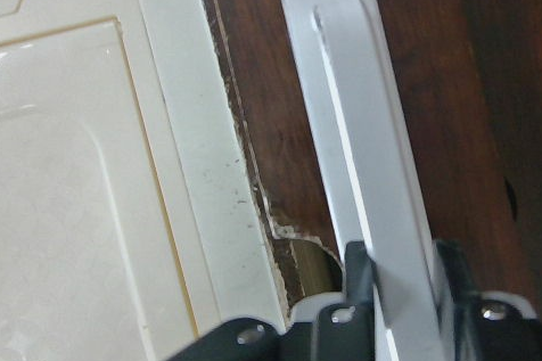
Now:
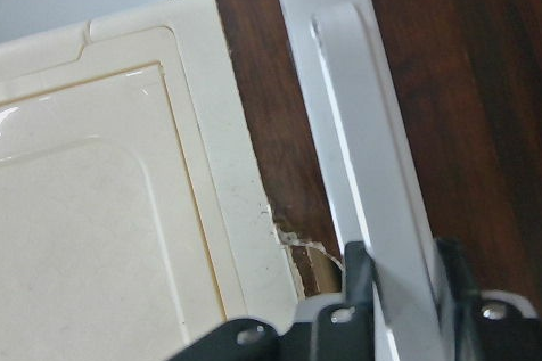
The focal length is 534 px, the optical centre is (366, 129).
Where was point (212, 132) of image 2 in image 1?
[180, 105]
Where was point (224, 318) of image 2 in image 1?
[193, 322]
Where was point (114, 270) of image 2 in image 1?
[63, 264]
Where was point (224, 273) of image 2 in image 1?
[194, 272]
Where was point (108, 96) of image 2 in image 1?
[54, 57]
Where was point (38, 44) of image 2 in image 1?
out of view
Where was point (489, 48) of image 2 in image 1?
[514, 14]
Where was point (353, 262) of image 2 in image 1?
on the gripper
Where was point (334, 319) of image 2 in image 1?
on the gripper
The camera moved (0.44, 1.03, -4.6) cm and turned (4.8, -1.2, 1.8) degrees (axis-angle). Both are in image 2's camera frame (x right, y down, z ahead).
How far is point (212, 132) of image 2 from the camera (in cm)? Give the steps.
Same point in image 1: (180, 105)
Lens distortion: small
Corrected for the turn = (180, 105) rotated by (-4.8, 1.2, -1.8) degrees = (192, 155)
Disparity in y = 155 - 132 = 23 px
Pixels from centre = 155 - 129 = 26 px
Depth = (focal length * move down - pixels from centre * move ahead) / disparity = (534 * 1.03 - 26 * (-4.6)) / 23 = (550.02 - (-119.6)) / 23 = 669.62 / 23 = 29.1 cm
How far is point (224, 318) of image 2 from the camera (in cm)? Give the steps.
Same point in image 1: (193, 322)
Lens distortion: small
Corrected for the turn = (193, 322) rotated by (-4.8, 1.2, -1.8) degrees = (206, 378)
Disparity in y = 378 - 318 = 60 px
Pixels from centre = 378 - 129 = 249 px
Depth = (focal length * move down - pixels from centre * move ahead) / disparity = (534 * 1.03 - 249 * (-4.6)) / 60 = (550.02 - (-1145.4)) / 60 = 1695.42 / 60 = 28.3 cm
